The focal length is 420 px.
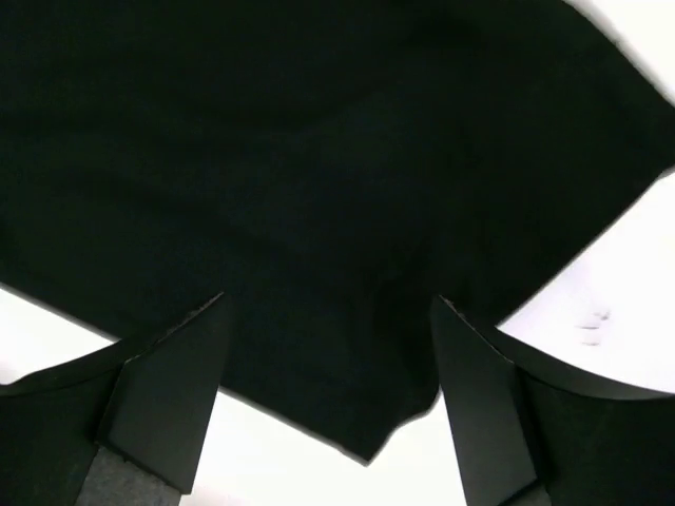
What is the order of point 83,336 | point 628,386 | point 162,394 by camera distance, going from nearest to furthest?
1. point 628,386
2. point 162,394
3. point 83,336

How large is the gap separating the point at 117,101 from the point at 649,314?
0.37 m

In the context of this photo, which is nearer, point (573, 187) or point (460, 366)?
point (460, 366)

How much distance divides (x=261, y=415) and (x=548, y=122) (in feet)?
0.98

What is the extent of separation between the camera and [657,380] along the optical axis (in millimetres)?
296

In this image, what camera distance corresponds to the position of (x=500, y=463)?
8.5 cm

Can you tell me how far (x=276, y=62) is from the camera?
0.762 ft

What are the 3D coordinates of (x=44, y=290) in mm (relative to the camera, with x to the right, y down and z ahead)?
(-225, 30, 305)

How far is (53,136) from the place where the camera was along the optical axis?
0.867ft

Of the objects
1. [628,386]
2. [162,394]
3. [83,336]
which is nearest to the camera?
[628,386]

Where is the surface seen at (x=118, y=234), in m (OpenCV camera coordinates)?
(-0.159, -0.011, 0.286)

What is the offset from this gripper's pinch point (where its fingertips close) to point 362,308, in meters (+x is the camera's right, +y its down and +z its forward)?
(0.017, 0.022, 0.142)

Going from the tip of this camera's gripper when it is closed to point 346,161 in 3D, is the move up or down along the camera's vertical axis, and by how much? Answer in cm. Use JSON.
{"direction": "up", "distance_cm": 7.4}

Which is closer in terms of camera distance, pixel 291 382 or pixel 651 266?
pixel 651 266

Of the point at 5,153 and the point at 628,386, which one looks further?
the point at 5,153

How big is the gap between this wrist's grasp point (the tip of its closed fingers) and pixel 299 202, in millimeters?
131

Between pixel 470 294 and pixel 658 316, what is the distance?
128 millimetres

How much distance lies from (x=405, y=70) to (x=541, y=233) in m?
0.13

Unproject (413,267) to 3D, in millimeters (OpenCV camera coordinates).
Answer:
(45, 11, 277)

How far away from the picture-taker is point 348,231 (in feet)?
0.89

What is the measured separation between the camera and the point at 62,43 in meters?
0.24

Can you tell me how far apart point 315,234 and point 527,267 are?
14.1 centimetres

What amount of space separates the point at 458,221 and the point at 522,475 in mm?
203

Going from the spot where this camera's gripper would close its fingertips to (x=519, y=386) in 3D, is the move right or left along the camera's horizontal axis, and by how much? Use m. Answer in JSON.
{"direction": "right", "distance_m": 0.038}

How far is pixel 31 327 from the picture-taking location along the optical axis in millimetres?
323

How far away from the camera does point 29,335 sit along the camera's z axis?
0.33 m

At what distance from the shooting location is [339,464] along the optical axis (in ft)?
1.16
